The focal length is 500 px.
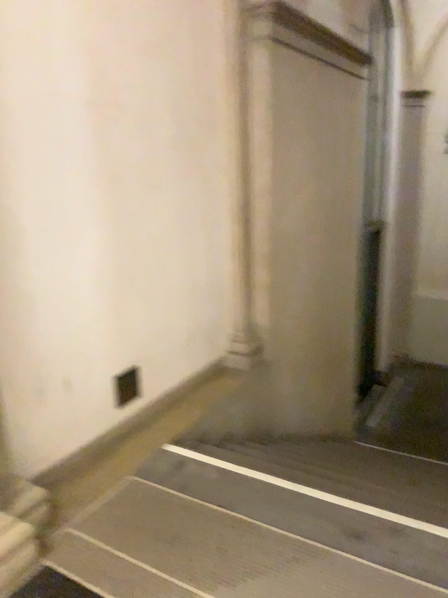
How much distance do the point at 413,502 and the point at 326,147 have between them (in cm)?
297

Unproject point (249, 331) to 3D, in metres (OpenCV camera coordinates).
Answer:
(0.19, 0.27, 3.90)

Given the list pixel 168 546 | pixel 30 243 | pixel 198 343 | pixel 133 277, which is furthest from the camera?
pixel 198 343

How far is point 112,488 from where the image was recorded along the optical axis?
2.47 meters

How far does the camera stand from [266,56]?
3.49 meters

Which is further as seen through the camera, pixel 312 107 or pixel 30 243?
pixel 312 107

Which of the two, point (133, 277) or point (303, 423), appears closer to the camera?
point (133, 277)

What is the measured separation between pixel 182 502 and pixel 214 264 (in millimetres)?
1766

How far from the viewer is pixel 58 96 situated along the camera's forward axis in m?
2.31

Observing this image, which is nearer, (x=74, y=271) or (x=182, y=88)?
(x=74, y=271)

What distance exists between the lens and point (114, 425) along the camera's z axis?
2885 mm

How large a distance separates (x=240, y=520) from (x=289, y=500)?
0.27 m

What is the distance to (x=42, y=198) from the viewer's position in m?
2.28

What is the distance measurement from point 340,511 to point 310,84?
3237 millimetres

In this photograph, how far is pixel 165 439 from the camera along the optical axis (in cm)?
294

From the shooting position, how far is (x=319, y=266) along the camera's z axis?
4.50 meters

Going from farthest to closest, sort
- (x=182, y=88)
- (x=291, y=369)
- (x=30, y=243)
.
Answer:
1. (x=291, y=369)
2. (x=182, y=88)
3. (x=30, y=243)

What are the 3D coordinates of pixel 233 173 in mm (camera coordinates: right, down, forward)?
(61, -906, 3641)

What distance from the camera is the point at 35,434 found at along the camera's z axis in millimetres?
2387

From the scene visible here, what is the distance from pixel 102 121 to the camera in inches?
101

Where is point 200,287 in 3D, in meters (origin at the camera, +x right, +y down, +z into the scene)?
(-0.17, -0.07, 3.50)

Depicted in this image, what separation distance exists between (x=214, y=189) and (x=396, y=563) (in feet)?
8.22

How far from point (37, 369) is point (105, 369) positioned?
0.48 m
